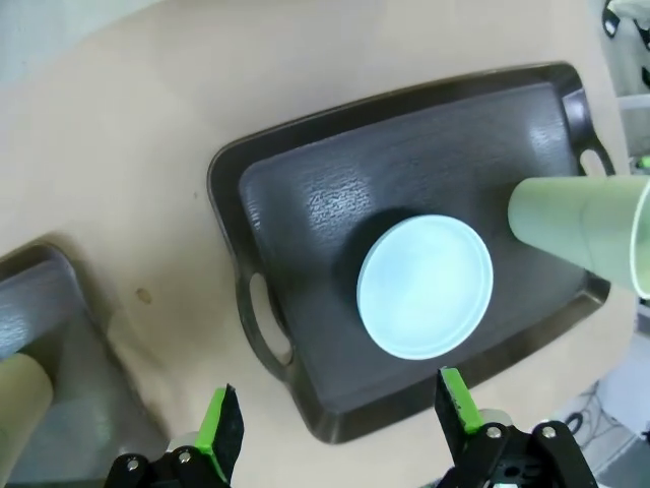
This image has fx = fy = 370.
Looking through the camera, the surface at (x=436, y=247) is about 26.7cm away.
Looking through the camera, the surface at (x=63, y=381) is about 28.8cm away.
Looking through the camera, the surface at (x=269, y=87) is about 27.8cm away.
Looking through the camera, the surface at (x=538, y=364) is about 39.0cm away.
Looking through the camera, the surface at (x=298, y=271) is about 30.8cm away.
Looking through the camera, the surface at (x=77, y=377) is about 29.0cm away.
